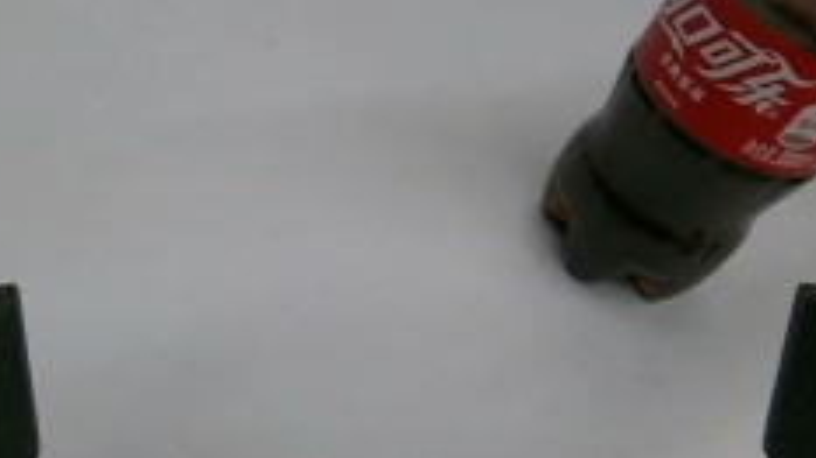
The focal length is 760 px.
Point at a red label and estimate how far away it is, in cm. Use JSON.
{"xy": [761, 99], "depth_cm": 18.2}
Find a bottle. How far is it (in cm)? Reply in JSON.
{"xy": [810, 12], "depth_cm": 17.1}
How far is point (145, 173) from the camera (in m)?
0.23
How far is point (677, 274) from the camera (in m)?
0.23
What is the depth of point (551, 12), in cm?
34.0
